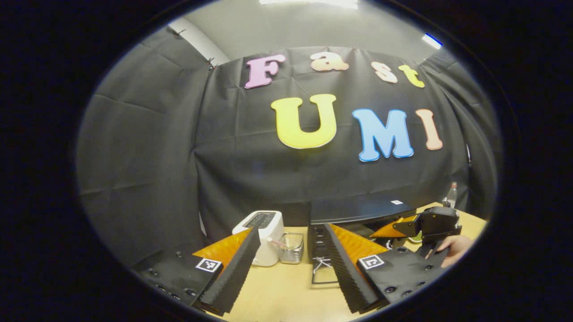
<question>which is deeper the oven at <358, 209> or point <185, 161></question>
<answer>The more distant is point <185, 161>.</answer>
<question>Point <298, 136> is how far from the camera?</question>
<answer>Looks like 684 millimetres.</answer>
<question>What's the camera depth reading for point <198, 214>?</question>
<answer>About 626 millimetres from the camera.</answer>
<question>Is point <349, 141> in front of point <241, 79>, as seen from the camera? True or false?</question>
<answer>True</answer>
